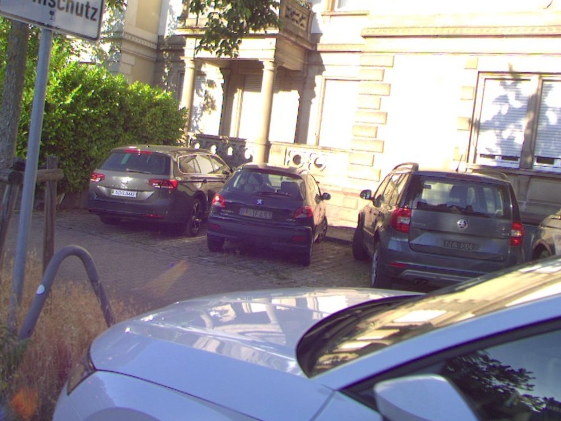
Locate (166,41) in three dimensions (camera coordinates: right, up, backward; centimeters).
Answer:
(-370, 531, -1814)

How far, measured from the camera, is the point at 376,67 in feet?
42.2

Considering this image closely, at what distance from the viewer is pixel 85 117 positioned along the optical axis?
10650 mm

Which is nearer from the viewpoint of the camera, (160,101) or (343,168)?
(160,101)

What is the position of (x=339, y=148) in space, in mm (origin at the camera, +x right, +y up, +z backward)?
(1602, 1622, -15216)

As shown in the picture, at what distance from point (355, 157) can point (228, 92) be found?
5.46m

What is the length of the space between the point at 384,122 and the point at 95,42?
10237mm

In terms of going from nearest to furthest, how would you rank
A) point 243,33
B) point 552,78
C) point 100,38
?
point 100,38 → point 243,33 → point 552,78

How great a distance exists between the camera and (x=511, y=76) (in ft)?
37.9

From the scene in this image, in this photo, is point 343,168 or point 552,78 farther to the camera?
point 343,168

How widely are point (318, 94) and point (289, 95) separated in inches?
35.4

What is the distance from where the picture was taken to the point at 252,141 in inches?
575

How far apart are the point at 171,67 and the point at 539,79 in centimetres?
1124

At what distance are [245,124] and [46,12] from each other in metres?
13.9

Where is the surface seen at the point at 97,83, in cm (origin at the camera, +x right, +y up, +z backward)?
(-363, 241, -1105)

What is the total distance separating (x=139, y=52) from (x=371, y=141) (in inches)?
347

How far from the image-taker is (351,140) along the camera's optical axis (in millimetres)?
15049

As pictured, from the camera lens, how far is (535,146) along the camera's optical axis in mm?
11413

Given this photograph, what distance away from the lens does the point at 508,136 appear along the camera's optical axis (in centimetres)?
1168

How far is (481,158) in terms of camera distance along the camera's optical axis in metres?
12.0

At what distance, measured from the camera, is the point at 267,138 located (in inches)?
562

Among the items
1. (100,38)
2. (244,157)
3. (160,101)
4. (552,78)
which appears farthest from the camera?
(244,157)
